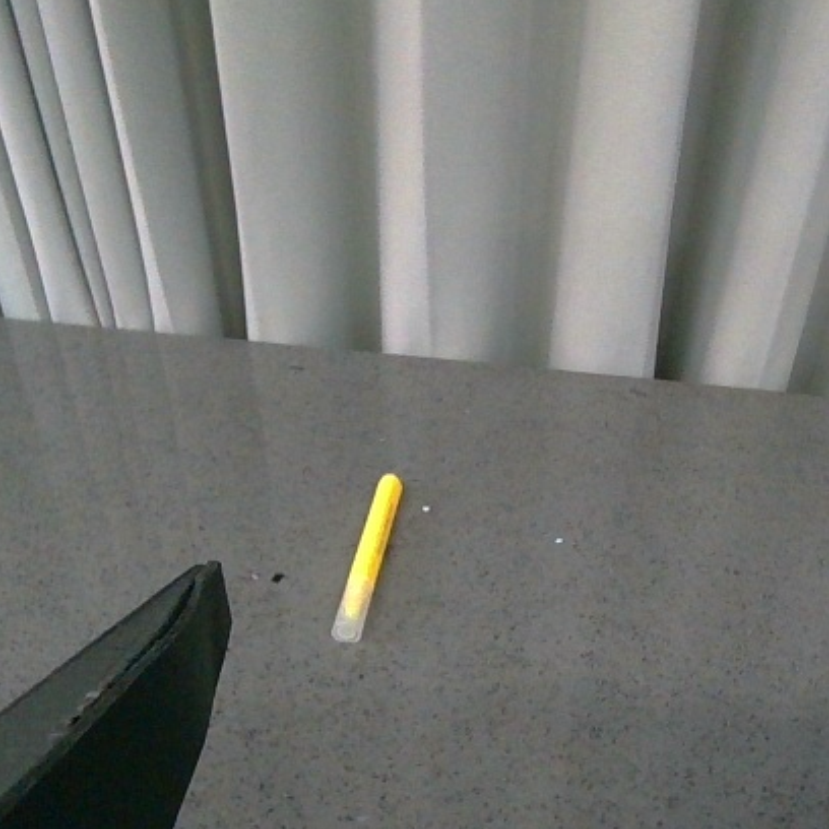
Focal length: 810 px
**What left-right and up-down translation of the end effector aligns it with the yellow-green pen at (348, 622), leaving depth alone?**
left: 7.4 cm, then down: 23.0 cm

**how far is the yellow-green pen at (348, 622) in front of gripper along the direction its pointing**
23.7 cm

